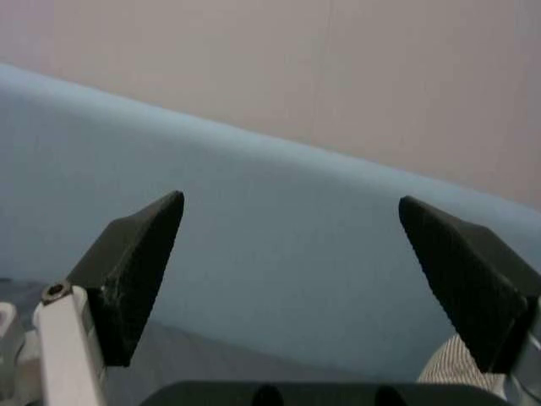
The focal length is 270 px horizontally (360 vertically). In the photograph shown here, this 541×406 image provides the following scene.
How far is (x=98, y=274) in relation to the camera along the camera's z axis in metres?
0.076

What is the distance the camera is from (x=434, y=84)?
70.2 centimetres

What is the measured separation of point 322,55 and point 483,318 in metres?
0.693

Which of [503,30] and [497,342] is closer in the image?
[497,342]

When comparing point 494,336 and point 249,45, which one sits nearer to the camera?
point 494,336

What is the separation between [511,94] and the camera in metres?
0.693

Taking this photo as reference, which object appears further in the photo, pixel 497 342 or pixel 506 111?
pixel 506 111

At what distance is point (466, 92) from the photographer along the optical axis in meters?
0.703

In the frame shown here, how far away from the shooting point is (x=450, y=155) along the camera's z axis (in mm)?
732

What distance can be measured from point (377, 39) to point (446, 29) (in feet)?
0.563

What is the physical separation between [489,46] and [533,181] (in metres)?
0.297

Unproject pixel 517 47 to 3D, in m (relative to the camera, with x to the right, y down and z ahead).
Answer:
(0.624, -0.294, 0.678)

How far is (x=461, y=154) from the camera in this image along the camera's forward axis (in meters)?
0.730

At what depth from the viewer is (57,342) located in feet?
0.203

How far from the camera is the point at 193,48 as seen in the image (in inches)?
27.14

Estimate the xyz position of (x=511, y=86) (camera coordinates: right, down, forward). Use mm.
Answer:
(622, -226, 692)

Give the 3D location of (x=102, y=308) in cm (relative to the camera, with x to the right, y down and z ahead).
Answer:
(-4.4, 2.1, 7.3)

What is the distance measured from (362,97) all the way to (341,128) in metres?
0.078

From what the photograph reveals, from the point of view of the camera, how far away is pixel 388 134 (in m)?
0.731

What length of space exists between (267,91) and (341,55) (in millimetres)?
201
